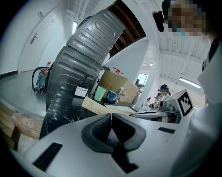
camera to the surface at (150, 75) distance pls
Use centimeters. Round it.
157 cm
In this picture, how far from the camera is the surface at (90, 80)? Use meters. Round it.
0.60 m
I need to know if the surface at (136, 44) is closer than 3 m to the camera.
Yes
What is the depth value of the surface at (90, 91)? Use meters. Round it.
0.66 m
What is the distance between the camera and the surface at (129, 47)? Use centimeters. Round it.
146 cm
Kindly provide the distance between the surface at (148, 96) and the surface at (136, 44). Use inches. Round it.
70 in
